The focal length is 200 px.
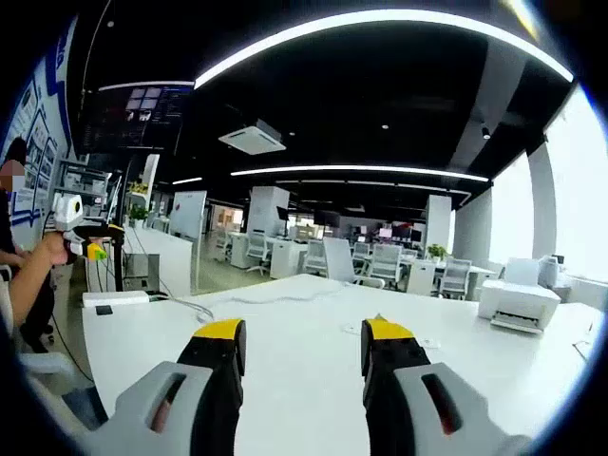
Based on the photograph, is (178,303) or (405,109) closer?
(178,303)

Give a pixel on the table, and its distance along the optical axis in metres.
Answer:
(285,370), 0.306 metres

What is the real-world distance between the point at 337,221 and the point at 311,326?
401.4 centimetres

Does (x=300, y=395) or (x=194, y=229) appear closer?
(x=300, y=395)

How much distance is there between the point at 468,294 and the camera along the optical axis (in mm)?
2287

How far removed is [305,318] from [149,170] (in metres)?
3.507

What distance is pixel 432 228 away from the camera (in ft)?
15.270

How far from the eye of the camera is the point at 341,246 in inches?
66.61

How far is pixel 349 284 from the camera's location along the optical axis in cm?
108.6

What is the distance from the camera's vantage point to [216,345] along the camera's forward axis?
73 mm

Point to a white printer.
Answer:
(518, 304)

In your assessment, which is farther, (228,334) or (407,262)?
(407,262)

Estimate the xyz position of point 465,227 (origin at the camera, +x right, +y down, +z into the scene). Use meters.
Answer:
(4.504, -0.092, 4.202)

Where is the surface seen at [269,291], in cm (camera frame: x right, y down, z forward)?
(-14.2, 25.2, 80.0)

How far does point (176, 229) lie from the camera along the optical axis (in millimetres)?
2460

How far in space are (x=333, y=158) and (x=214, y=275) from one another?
3.400m

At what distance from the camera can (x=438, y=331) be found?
47.7 cm

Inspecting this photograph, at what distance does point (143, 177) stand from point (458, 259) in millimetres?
5312

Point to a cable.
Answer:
(195, 306)

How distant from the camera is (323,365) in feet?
1.104
